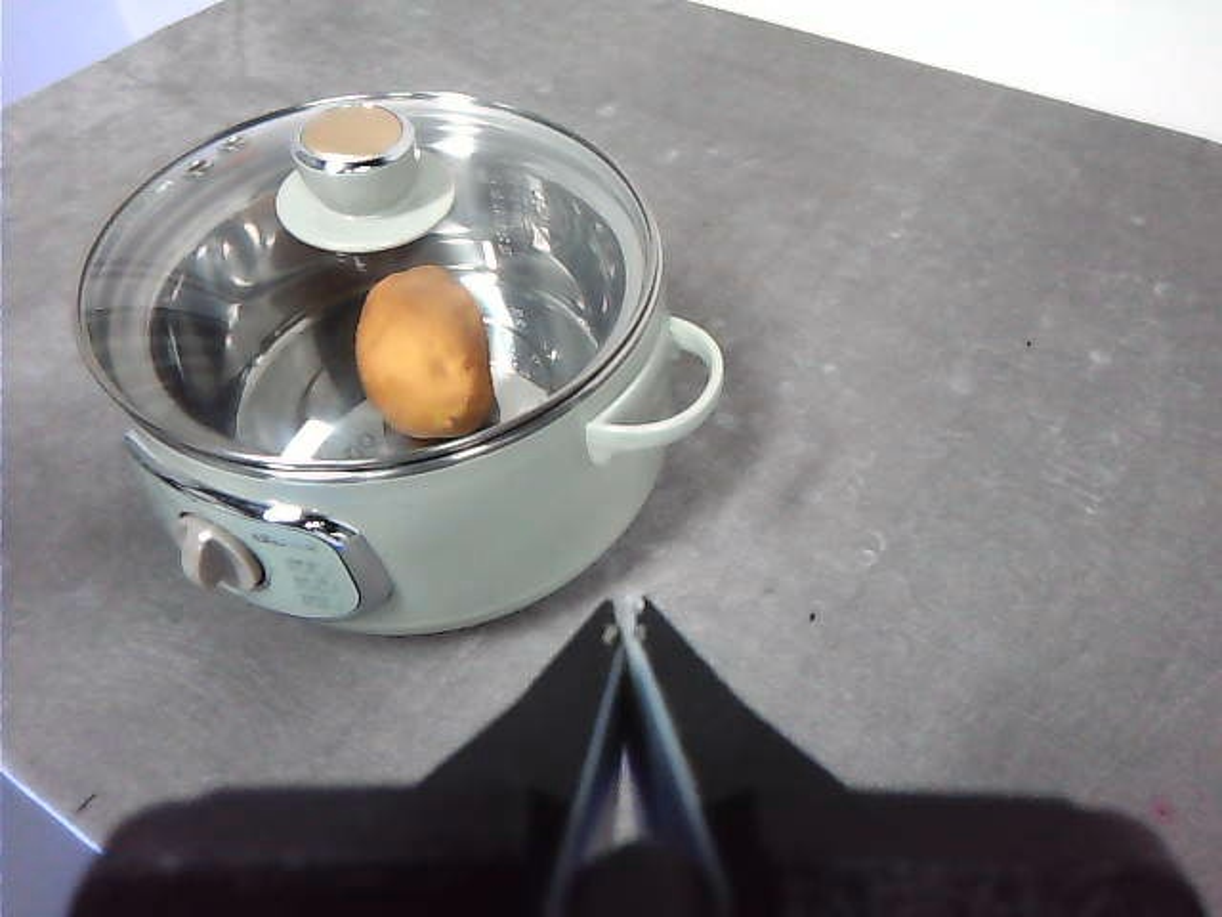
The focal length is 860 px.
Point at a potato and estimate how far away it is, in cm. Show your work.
Location: (424, 354)
Edge pixels: (358, 362), (487, 346)
Apparent size = sqrt((487 - 358)**2 + (362 - 346)**2) = 130 px
True size ~ 5.9 cm
Depth = focal length * true size / apparent size = 860 * 5.9 / 130 = 39.0 cm
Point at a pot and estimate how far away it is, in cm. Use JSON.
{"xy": [478, 518], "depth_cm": 33.0}
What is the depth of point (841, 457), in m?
0.47
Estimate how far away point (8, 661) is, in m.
0.41
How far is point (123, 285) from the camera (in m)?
0.37
